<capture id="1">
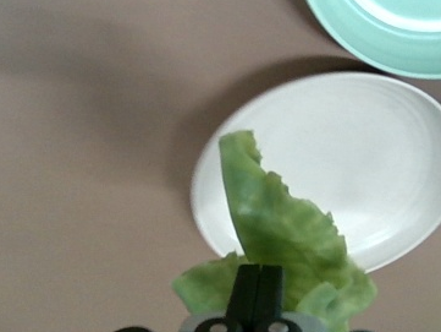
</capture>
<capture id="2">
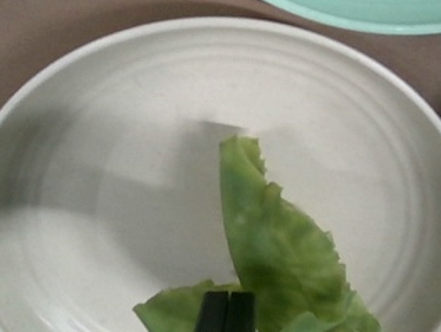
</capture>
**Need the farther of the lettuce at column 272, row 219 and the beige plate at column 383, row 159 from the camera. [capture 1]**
beige plate

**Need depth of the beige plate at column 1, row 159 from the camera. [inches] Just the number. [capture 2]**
7.7

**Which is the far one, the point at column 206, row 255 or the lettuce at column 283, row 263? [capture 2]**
point at column 206, row 255

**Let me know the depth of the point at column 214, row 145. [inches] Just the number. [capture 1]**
12.3

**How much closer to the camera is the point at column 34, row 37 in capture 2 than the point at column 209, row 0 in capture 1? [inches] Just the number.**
3.2

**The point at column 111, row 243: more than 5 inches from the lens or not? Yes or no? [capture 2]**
yes

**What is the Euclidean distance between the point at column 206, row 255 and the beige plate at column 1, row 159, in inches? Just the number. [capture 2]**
3.5

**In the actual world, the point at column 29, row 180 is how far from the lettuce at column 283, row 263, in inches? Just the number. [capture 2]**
4.1

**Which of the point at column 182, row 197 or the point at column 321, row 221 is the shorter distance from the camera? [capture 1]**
point at column 321, row 221

